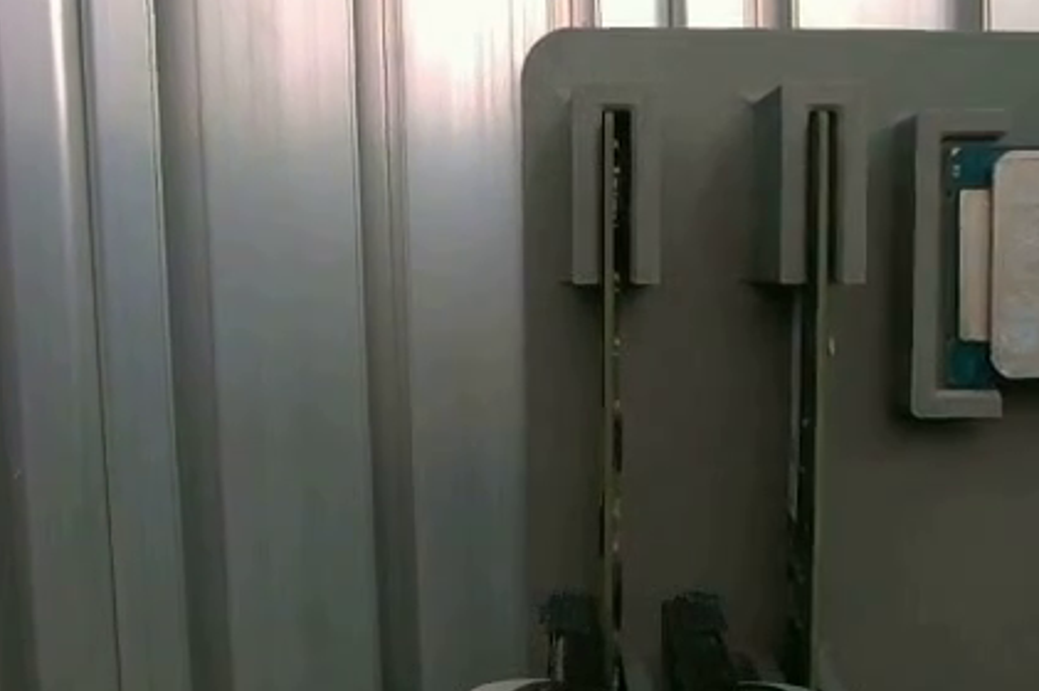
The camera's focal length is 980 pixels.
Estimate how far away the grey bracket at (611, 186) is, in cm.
17.6
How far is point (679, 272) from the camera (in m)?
0.19
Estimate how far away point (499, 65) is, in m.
0.19
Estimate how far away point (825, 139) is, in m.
0.16
